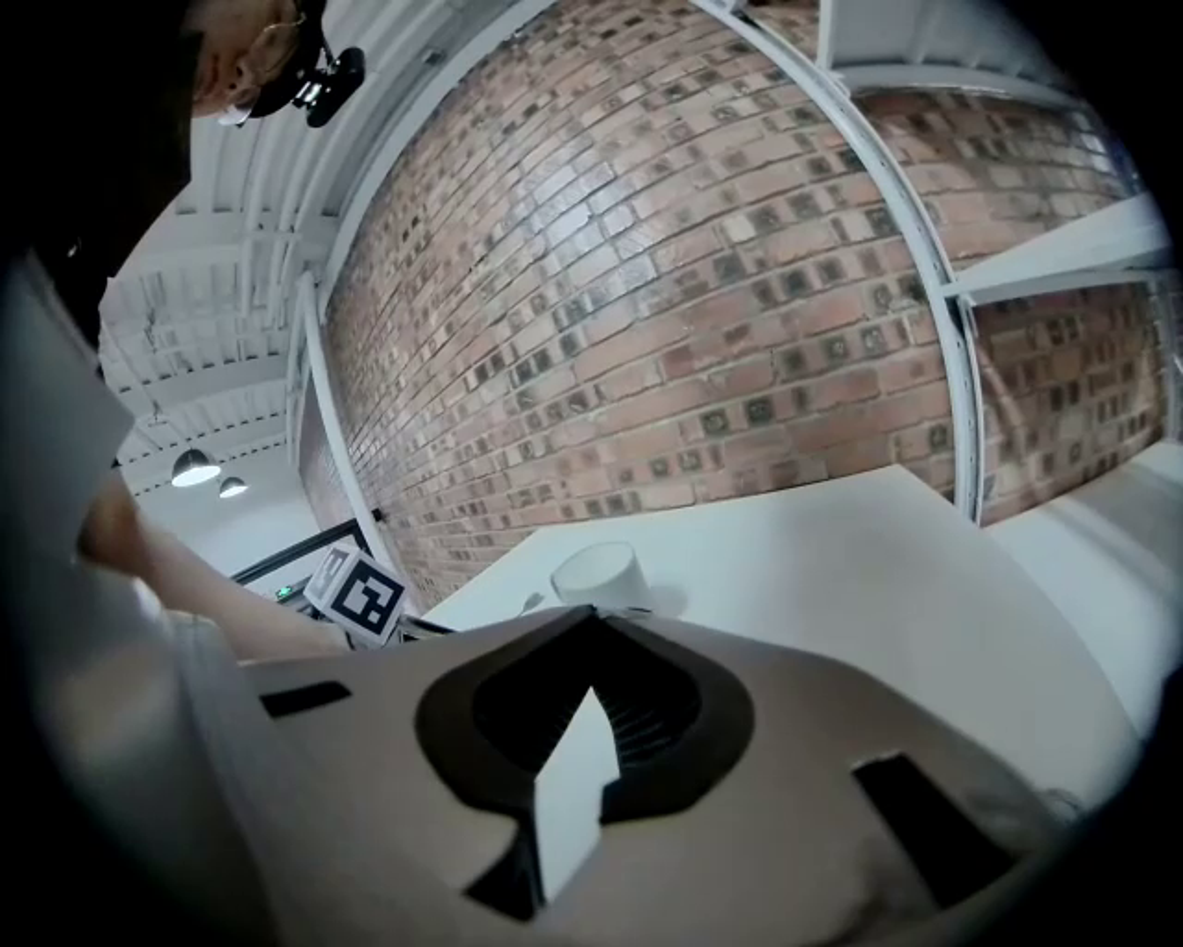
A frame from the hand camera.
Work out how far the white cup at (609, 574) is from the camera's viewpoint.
~0.295 m
